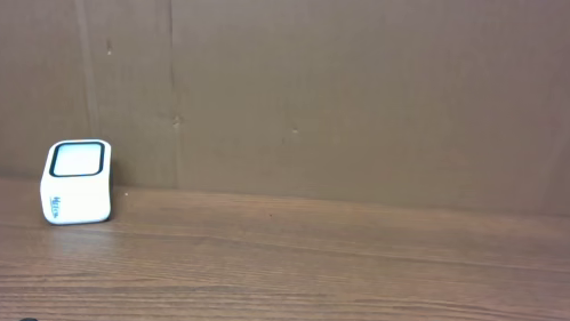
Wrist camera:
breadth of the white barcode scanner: 8.8 centimetres.
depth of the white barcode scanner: 51.9 centimetres.
